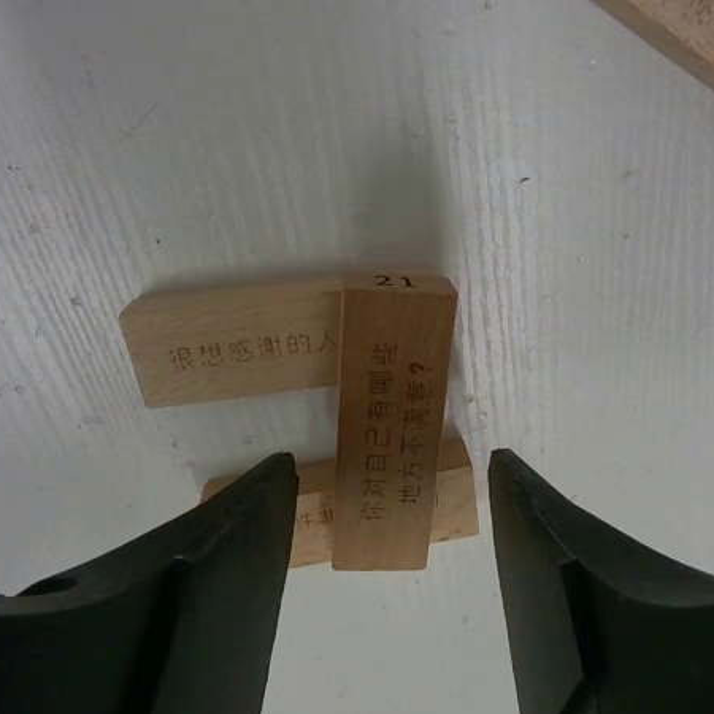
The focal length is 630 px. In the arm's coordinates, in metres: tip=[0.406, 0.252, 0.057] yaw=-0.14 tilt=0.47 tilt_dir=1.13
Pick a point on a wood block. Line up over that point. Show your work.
Wood block: at (399, 318)
Going straight down, the gripper lands at: (392, 466)
Gap right in the image ≈ 0.003 m
Gap up in the image ≈ 0.038 m
Image right, in the arm's axes = (cos(yaw), sin(yaw)) = (cos(-0.14), sin(-0.14)) = (0.990, -0.140)
Image up, in the arm's axes = (-sin(yaw), cos(yaw)) = (0.140, 0.990)
Move = gap right · image right + gap up · image up = 0.003 · (0.990, -0.140) + 0.038 · (0.140, 0.990) = (0.008, 0.037) m
Target = tip + move = (0.406, 0.252) + (0.008, 0.037) = (0.414, 0.289) m
Distance to move = √(0.008² + 0.037²) = 0.038 m
Lined up before moving (within 0.02 m)? 0.038 ≥ 0.02, so no
